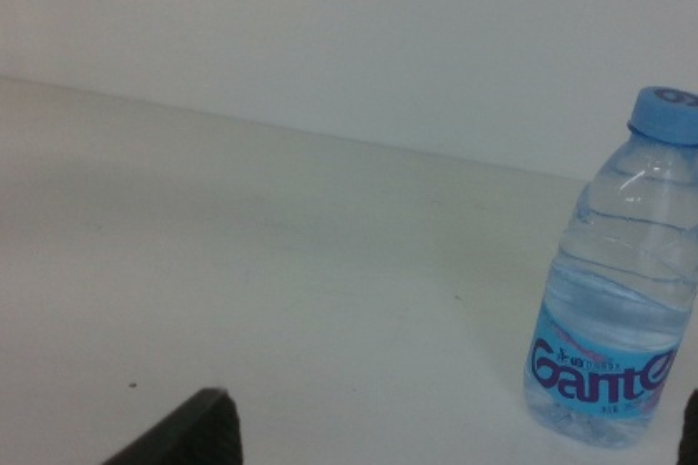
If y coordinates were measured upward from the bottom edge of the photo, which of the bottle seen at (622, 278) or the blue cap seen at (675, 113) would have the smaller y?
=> The bottle.
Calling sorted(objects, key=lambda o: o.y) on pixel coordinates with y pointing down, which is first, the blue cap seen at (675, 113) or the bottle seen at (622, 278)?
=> The blue cap.
